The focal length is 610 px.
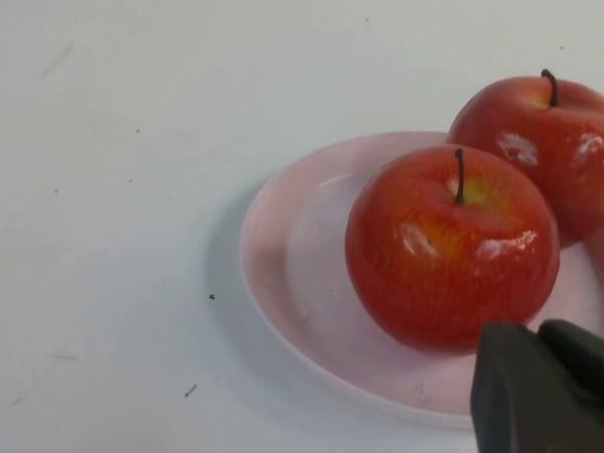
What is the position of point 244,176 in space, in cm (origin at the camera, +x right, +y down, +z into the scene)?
(-3.3, -2.8, 34.7)

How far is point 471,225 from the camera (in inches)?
7.98

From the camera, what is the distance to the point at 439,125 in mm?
386

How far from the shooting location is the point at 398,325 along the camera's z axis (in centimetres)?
21.9

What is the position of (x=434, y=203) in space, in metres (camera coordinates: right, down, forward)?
(0.045, -0.008, 0.211)

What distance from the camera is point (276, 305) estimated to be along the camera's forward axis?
26.7 centimetres

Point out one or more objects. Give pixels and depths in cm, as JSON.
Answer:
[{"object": "pink plate", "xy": [296, 259], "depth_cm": 29.2}]

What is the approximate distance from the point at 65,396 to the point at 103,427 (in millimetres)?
23

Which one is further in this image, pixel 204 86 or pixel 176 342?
pixel 204 86

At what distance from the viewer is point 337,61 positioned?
452 millimetres

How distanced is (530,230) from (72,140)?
0.282 meters

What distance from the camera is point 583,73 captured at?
0.435 m

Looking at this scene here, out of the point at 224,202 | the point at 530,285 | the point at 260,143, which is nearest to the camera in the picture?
the point at 530,285

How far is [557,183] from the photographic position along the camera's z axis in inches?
9.56

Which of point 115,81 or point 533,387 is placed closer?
point 533,387

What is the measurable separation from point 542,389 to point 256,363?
178 mm

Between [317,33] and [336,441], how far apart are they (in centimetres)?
35.0

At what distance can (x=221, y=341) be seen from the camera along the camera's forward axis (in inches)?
10.21
